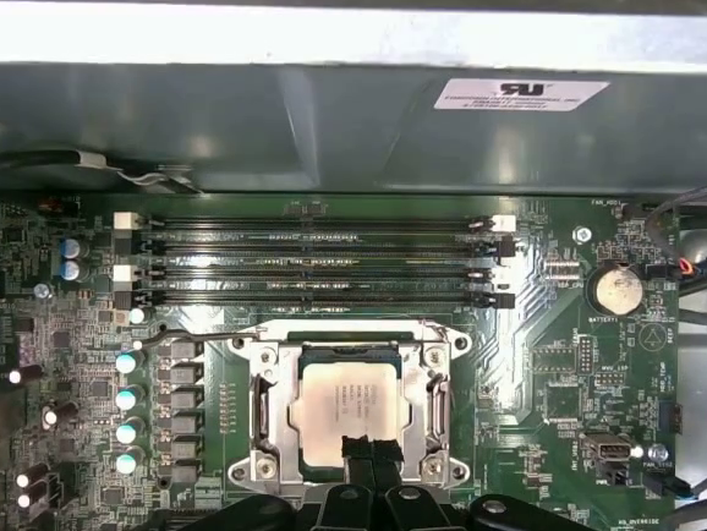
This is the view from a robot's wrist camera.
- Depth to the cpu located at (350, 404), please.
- roughly 199 millimetres
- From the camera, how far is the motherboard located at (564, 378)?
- roughly 212 millimetres
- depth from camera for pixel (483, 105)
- roughly 105 millimetres
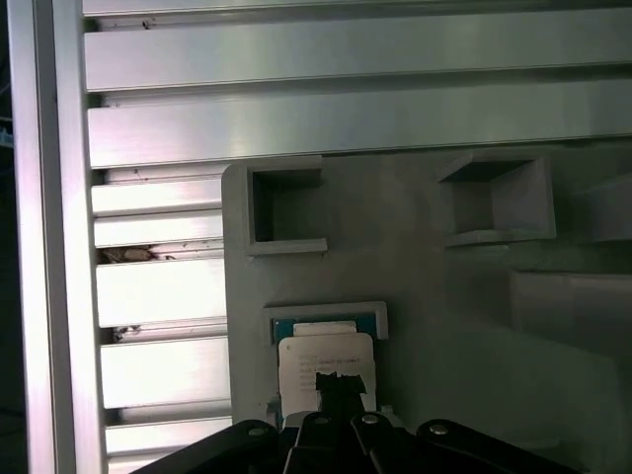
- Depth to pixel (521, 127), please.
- roughly 205 millimetres
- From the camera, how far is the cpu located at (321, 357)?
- roughly 175 millimetres
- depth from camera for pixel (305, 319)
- roughly 178 millimetres
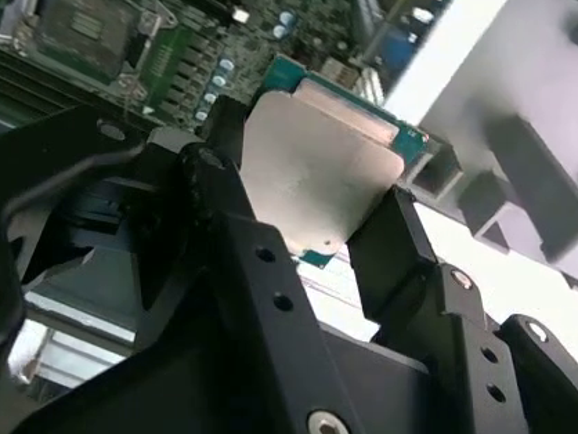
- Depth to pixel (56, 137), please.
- roughly 92 millimetres
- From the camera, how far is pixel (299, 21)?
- roughly 341 millimetres
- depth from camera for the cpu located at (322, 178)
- roughly 145 millimetres
